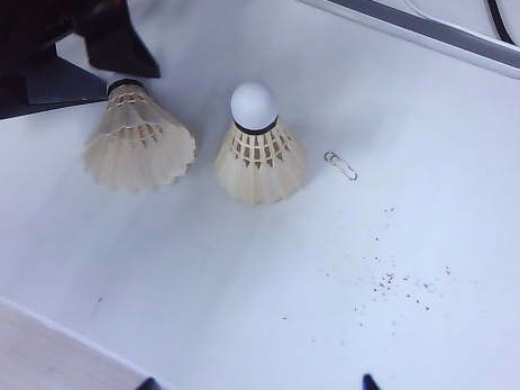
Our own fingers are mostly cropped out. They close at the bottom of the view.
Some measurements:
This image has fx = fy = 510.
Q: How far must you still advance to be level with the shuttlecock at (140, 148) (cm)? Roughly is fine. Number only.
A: 23
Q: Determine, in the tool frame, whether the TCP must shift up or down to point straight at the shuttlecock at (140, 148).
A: down
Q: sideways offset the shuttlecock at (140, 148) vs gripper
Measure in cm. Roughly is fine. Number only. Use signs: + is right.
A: -11
